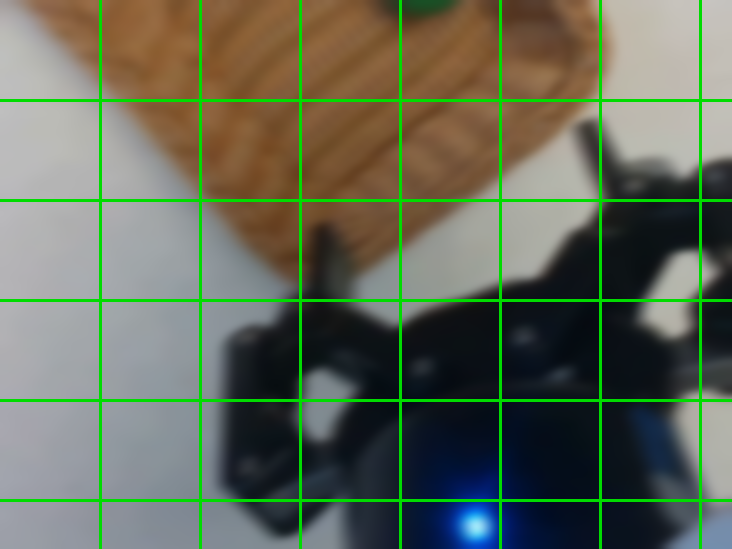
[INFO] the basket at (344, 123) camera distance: 386 mm
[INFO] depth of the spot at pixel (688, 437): 516 mm
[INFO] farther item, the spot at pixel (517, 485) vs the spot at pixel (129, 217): The spot at pixel (129, 217)
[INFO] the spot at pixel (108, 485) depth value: 493 mm
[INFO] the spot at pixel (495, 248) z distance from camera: 437 mm
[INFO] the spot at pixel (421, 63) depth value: 378 mm
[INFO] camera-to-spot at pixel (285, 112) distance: 382 mm
